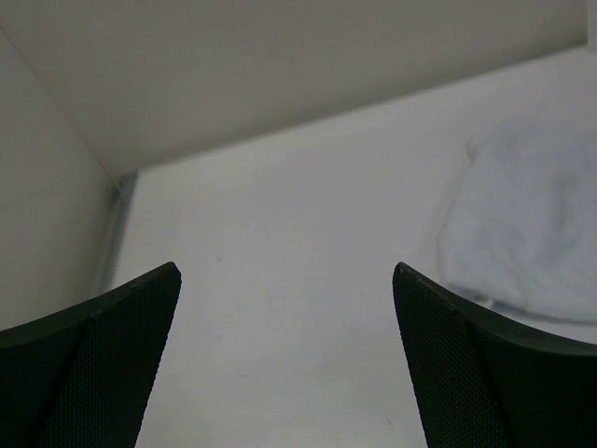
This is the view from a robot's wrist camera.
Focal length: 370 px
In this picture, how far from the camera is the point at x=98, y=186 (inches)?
~25.3 in
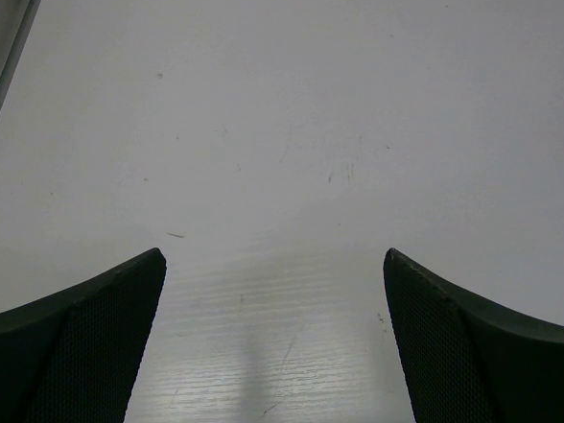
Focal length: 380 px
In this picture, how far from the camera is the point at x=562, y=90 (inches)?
~10.6 in
